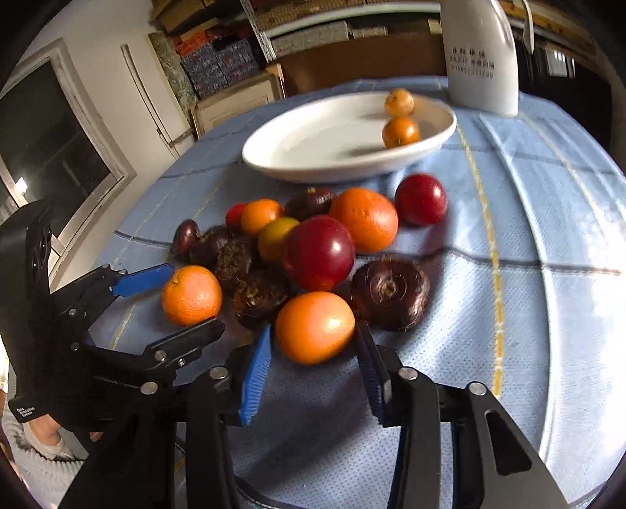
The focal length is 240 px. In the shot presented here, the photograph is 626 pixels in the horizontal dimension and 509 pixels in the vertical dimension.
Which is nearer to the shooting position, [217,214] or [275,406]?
[275,406]

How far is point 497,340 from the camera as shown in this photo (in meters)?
0.098

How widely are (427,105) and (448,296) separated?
0.269 m

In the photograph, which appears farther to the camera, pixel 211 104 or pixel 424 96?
pixel 211 104

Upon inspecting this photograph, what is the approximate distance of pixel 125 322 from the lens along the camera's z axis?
194 mm

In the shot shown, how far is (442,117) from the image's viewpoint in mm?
212

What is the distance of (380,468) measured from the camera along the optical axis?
0.258 feet

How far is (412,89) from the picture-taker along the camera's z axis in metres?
0.381

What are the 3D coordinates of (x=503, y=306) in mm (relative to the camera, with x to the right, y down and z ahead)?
(110, 23, 107)

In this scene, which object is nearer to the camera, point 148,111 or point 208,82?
point 148,111

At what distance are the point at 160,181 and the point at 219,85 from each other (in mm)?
1169

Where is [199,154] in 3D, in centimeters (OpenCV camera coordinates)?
(-25.7, -25.1, 45.2)

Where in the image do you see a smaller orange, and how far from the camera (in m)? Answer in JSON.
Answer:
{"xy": [315, 327], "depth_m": 0.107}

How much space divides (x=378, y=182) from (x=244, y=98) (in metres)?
1.251

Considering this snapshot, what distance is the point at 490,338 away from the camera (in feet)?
0.330

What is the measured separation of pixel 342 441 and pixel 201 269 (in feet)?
0.444

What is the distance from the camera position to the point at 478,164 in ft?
0.612

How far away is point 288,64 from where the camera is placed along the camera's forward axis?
2.906ft

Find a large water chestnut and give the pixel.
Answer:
(389, 294)
